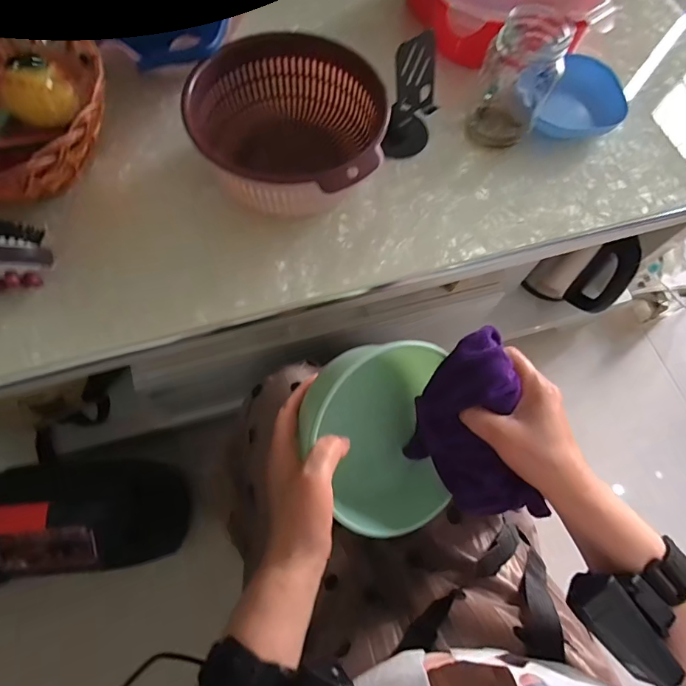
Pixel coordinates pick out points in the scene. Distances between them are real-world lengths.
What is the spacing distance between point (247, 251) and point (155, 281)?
10.2 cm

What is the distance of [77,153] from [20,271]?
0.429 ft

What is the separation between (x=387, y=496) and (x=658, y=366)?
81.5cm

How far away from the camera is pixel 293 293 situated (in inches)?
17.57

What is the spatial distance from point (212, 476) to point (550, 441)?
2.239ft

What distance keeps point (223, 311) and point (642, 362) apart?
0.925 metres

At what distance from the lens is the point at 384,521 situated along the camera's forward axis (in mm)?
425

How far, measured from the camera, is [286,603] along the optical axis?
27.6cm

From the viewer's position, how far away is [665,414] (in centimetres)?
89.7

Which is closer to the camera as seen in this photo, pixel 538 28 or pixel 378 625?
pixel 378 625

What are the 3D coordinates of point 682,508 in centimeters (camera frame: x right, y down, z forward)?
(70.6, 34.4, 87.1)

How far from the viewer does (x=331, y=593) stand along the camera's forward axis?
1.285 feet

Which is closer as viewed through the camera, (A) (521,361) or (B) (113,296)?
(A) (521,361)

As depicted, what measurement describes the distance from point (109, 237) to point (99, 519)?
1.708 ft

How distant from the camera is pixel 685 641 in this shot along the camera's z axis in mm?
283

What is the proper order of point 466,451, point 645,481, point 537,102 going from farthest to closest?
point 645,481 > point 537,102 > point 466,451

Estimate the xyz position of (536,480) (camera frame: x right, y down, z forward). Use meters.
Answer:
(0.151, 0.107, 0.326)

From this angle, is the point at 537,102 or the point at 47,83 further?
the point at 537,102

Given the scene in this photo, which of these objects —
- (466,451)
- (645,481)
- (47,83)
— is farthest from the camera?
(645,481)

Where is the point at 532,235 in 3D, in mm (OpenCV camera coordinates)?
(218, -124, 484)

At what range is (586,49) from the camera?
0.617 m

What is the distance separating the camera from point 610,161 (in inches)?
21.04

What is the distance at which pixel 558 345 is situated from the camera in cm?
96.3
